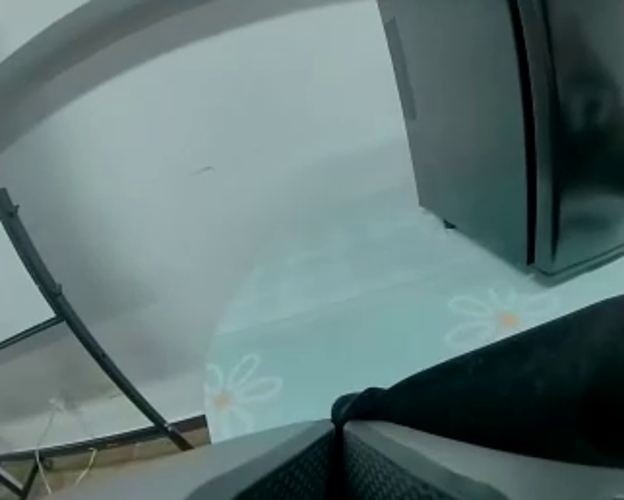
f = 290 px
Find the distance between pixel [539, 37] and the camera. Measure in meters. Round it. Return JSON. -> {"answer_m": 0.20}
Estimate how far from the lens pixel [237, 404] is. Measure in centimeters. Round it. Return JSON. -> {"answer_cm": 33}
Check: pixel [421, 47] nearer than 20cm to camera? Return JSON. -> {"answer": false}
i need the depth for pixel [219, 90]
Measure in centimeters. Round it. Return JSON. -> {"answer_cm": 73}
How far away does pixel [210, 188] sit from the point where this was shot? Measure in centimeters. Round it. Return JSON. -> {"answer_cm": 82}
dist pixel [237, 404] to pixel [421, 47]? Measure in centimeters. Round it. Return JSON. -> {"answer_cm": 60}
